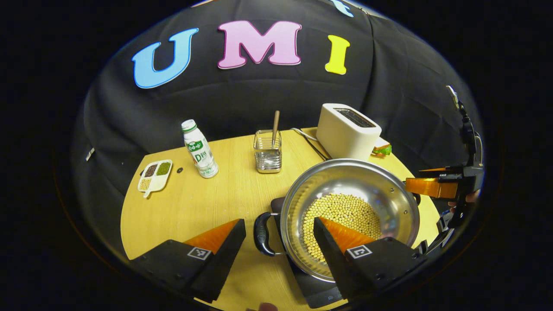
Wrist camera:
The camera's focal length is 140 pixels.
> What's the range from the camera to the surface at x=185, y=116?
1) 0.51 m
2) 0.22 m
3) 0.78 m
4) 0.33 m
1)
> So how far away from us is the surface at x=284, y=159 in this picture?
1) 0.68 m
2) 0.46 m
2)
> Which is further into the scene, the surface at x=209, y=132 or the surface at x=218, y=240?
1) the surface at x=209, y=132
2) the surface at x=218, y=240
1)
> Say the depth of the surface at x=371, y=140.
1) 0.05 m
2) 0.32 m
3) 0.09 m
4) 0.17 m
2)
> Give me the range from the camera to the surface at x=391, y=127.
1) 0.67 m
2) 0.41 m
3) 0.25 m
1)
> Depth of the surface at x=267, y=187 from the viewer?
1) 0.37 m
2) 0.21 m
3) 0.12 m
1)
